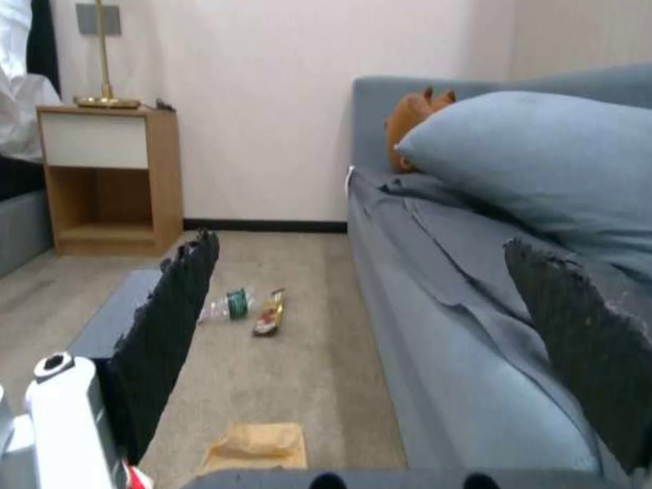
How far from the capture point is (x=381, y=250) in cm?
75.6

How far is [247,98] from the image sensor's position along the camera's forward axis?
5.387 ft

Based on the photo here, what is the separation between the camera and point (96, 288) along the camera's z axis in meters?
1.18

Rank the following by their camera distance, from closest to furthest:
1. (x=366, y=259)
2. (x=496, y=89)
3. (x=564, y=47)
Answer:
(x=366, y=259) < (x=564, y=47) < (x=496, y=89)

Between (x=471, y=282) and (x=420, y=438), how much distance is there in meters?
0.23

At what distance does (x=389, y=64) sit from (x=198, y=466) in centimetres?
147.8

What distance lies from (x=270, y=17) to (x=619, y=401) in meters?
1.73

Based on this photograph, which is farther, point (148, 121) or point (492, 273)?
point (148, 121)

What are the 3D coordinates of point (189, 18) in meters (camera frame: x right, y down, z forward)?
(-0.616, -0.765, 1.567)

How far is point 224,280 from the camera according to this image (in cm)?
127.5

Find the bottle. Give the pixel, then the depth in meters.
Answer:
(229, 307), 1.038 meters

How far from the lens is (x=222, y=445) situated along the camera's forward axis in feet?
1.93

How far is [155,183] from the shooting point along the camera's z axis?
55.17 inches

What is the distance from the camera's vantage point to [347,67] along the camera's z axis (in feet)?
5.35

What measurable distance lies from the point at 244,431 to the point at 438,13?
1.59m

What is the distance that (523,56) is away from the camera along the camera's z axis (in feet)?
5.10

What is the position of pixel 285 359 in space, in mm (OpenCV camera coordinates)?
(-104, 225, 906)

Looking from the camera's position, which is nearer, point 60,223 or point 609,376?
point 609,376
